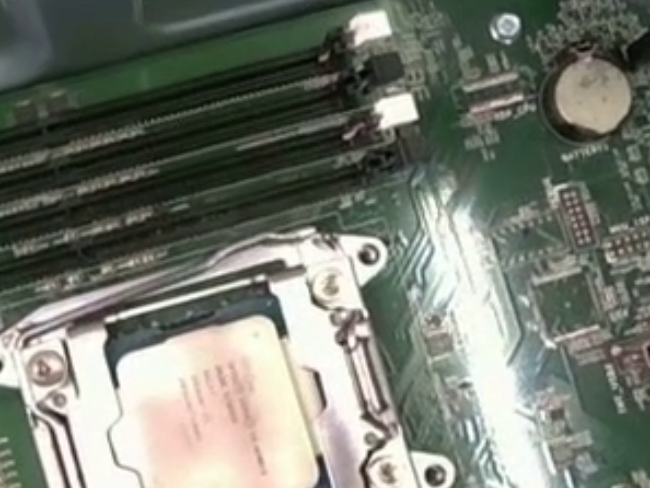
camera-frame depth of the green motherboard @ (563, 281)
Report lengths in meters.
about 0.226 m
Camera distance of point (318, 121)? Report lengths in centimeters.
about 21.7 cm
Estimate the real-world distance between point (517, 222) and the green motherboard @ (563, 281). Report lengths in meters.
about 0.019 m
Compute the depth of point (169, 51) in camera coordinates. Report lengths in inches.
about 8.5 in
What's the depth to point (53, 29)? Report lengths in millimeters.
about 191 mm
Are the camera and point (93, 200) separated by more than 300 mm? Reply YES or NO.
NO
